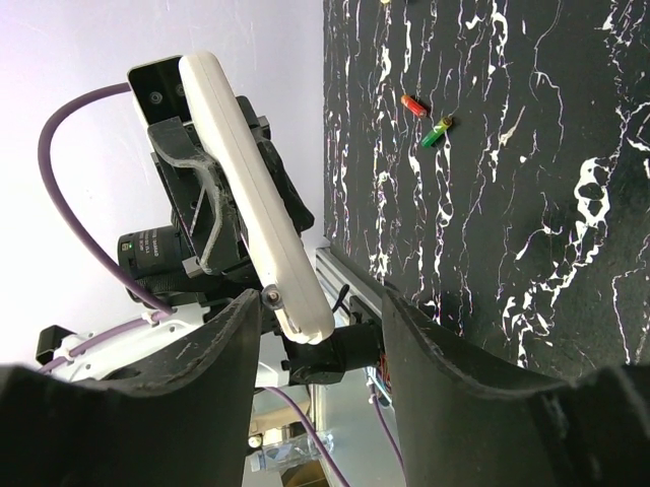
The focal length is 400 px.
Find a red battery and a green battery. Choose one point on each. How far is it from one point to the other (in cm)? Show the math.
Red battery: pixel (418, 111), depth ≈ 41.8 cm
Green battery: pixel (439, 129), depth ≈ 38.6 cm
Difference in the image plane ≈ 3.1 cm
Depth difference = 41.8 − 38.6 = 3.2 cm
Total distance = √(difference in the image plane² + depth difference²) = √(3.1² + 3.2²) = 4.5 cm
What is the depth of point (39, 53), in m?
0.592
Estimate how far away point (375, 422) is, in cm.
63.4
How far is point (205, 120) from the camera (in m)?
0.164
